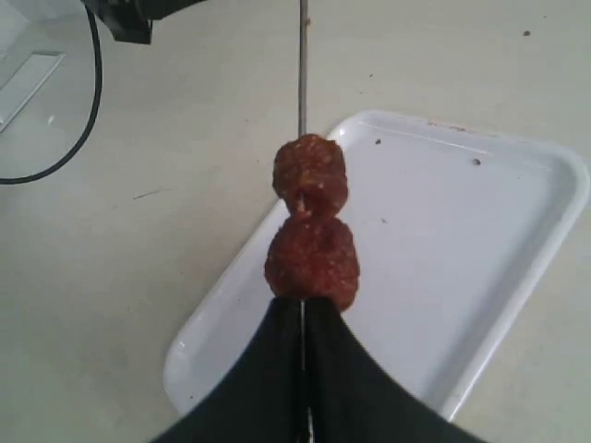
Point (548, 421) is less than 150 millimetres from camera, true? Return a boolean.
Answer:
false
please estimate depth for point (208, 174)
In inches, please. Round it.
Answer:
18 inches
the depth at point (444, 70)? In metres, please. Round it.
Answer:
0.35 metres
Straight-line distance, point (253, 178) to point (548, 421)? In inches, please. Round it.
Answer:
11 inches
